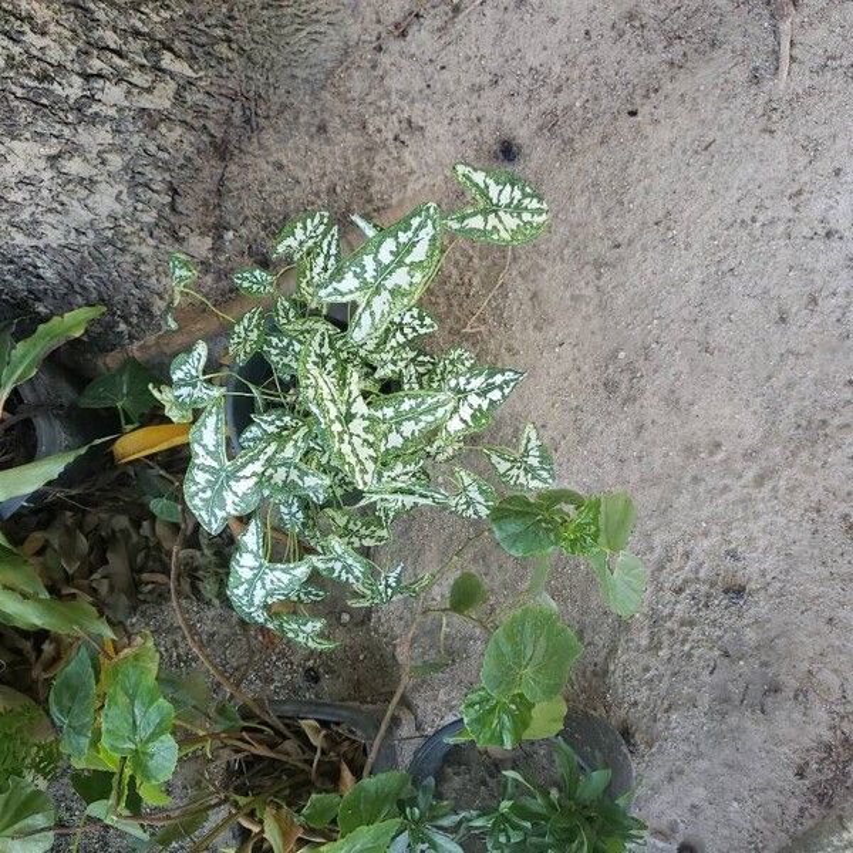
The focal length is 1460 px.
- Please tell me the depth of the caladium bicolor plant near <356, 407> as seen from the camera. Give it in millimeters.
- Approximately 1393 mm
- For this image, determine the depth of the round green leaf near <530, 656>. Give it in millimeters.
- Approximately 1417 mm
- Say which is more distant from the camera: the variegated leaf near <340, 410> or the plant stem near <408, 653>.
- The plant stem
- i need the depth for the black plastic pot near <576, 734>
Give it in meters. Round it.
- Approximately 1.65 m
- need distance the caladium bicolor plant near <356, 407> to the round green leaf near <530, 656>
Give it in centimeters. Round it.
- Approximately 29 cm
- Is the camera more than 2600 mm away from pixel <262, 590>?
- Nope
